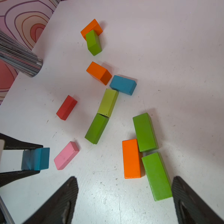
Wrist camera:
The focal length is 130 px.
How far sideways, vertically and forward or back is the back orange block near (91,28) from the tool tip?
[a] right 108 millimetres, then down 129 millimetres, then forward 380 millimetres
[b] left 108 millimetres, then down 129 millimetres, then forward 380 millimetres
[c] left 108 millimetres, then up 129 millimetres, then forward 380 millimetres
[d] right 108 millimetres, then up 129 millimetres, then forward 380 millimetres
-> c
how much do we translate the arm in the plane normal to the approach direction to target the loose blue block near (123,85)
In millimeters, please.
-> left 9 millimetres, then up 10 millimetres
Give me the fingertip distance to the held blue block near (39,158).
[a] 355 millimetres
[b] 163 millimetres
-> b
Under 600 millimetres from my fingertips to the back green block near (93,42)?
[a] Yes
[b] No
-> a
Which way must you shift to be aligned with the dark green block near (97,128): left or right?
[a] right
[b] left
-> b
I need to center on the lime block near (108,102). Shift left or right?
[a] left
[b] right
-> a
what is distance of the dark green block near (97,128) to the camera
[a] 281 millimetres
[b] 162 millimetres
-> a
